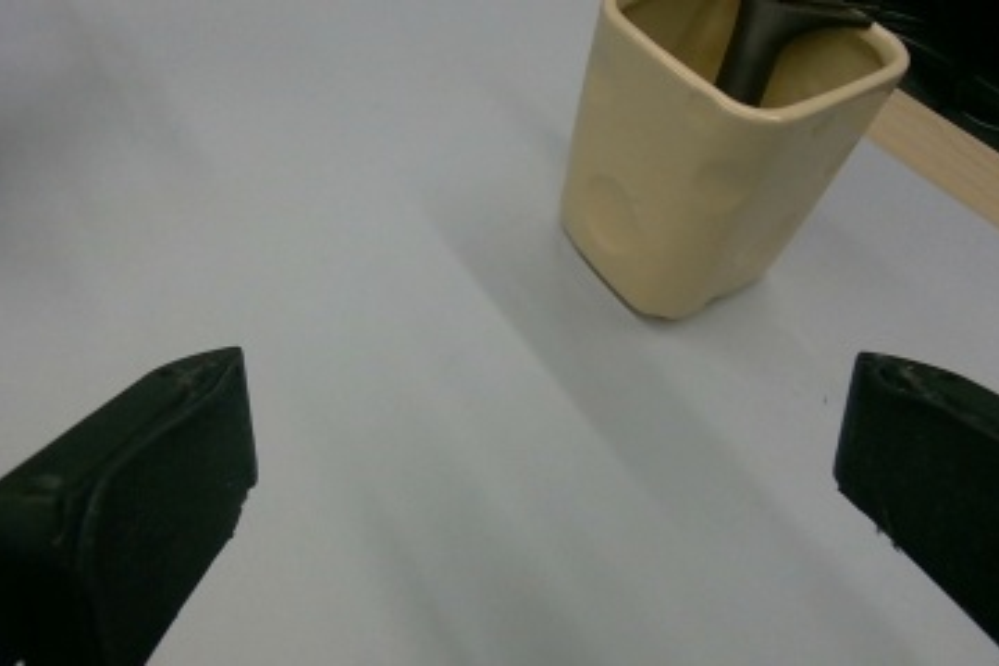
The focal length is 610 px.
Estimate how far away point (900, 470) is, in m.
0.08
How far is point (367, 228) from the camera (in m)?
0.28
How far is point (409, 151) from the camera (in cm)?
31.6
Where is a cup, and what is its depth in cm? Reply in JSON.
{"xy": [700, 170], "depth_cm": 19.0}
